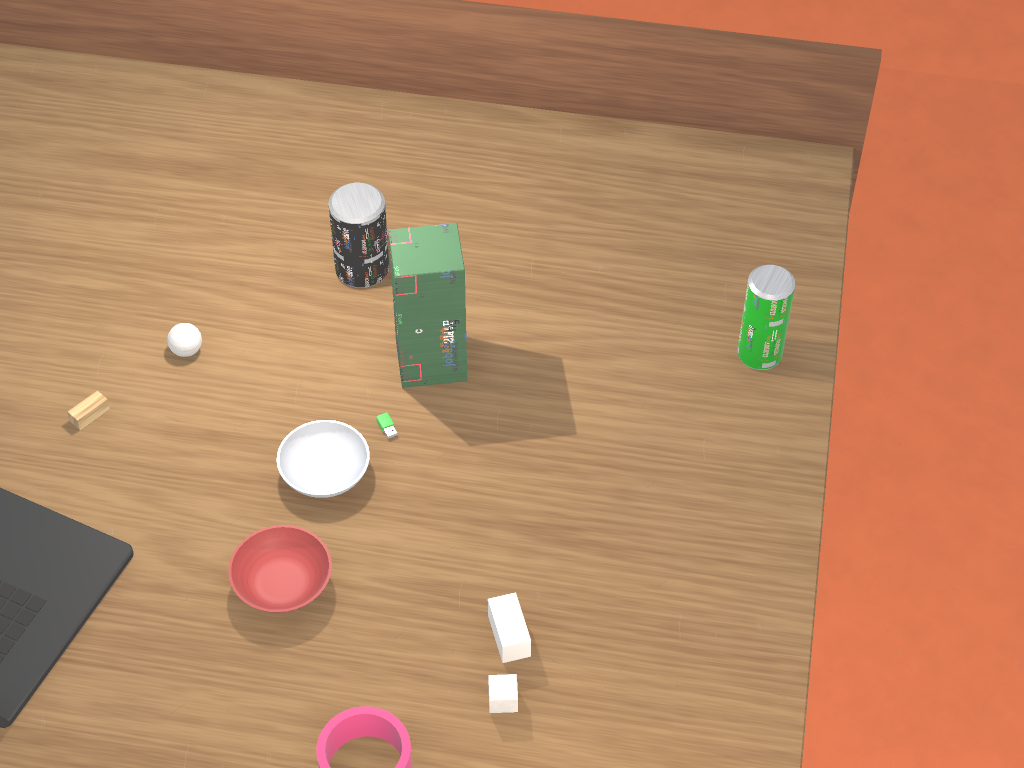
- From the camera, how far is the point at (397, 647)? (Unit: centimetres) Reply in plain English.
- Looks like 203 centimetres.
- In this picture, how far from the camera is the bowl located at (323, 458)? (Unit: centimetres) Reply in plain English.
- 218 centimetres from the camera.
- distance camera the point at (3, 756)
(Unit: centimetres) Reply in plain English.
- It's roughly 195 centimetres from the lens.
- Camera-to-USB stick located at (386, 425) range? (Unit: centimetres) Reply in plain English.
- About 220 centimetres.
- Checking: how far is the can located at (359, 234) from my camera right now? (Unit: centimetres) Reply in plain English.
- It's about 226 centimetres away.
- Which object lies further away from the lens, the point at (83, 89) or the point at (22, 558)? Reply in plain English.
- The point at (83, 89) lies farther out.
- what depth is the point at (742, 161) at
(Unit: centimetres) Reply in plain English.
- The point at (742, 161) sits about 248 centimetres away.
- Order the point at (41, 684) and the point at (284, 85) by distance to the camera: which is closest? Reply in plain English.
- It looks like the point at (41, 684) is nearer.
